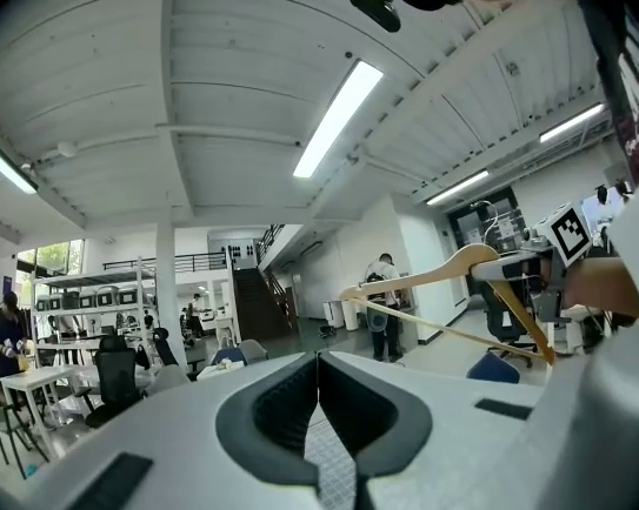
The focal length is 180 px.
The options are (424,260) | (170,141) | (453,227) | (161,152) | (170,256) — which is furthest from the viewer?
(453,227)

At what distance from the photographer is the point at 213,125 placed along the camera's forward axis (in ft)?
4.213

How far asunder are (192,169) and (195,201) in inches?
28.20

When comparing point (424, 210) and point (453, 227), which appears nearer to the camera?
point (424, 210)

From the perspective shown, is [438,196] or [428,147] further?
[438,196]

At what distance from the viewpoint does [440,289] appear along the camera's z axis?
3.208 meters

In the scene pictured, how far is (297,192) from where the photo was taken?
2.745 metres

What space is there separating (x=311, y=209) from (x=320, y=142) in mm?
1858

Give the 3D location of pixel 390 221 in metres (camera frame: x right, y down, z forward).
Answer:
(1.327, -0.641, 3.222)

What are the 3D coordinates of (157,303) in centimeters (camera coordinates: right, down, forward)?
(-220.7, 63.3, 183.2)

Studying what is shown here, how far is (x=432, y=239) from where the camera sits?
3519mm

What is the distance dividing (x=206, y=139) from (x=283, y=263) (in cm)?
422.9

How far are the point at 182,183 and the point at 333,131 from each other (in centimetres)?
167.5

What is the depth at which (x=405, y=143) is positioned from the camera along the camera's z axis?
2.018 m

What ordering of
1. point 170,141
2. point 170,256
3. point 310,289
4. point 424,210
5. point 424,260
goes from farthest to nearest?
1. point 310,289
2. point 424,210
3. point 424,260
4. point 170,256
5. point 170,141

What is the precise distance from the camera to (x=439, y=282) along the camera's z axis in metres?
3.252

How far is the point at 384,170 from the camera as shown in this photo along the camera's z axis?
8.378 ft

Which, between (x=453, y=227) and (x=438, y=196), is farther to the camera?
(x=453, y=227)

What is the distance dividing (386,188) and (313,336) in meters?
3.407

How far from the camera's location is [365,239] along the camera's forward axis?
3773 millimetres

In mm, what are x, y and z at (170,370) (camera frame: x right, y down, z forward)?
(-1451, 1109, 1191)

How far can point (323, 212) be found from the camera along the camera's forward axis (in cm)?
344.9

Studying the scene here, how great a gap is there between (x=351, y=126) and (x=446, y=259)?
11.855 feet
